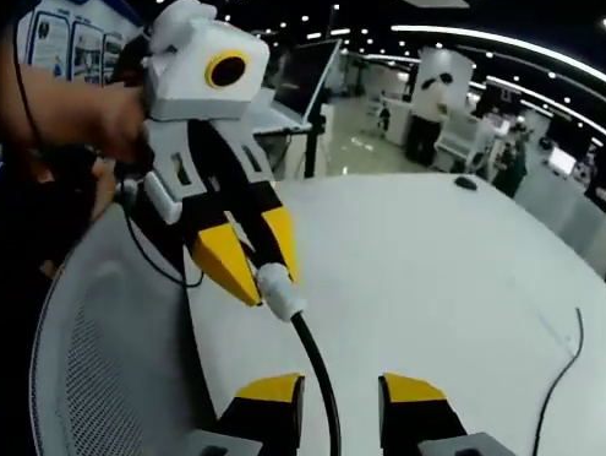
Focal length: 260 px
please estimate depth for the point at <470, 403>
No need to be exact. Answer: 22 cm
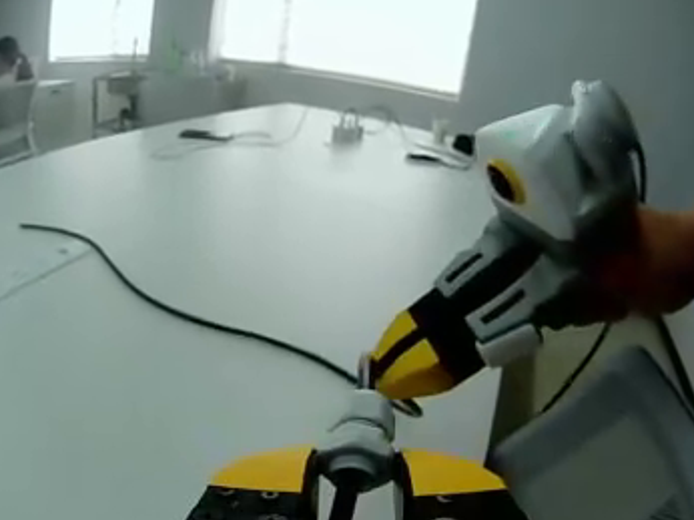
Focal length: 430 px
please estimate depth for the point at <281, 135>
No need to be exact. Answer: 139 cm
